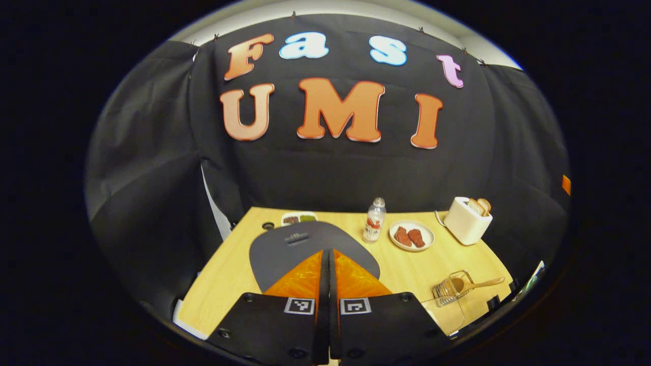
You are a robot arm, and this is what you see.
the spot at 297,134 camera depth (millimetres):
682
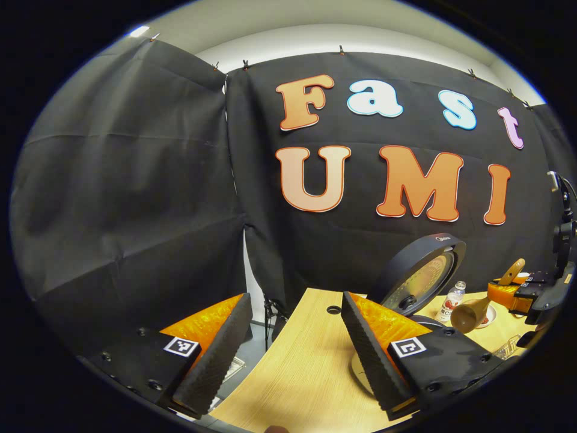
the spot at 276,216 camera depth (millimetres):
971
